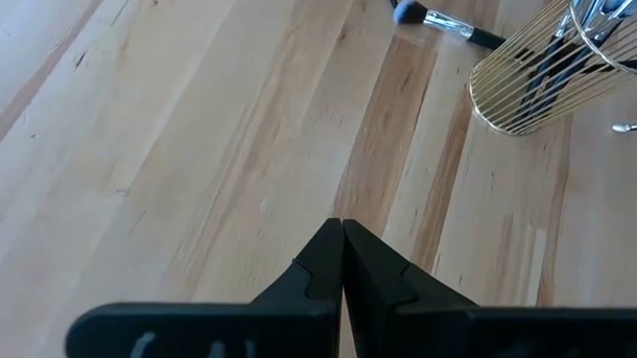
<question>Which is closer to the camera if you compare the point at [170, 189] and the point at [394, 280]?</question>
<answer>point at [394, 280]</answer>
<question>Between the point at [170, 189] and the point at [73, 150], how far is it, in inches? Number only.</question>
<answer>2.8</answer>
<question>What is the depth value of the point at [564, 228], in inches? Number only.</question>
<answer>11.1</answer>
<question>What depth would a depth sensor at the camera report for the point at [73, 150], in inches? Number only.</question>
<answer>9.0</answer>
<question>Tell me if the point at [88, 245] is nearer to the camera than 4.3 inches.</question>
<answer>no</answer>
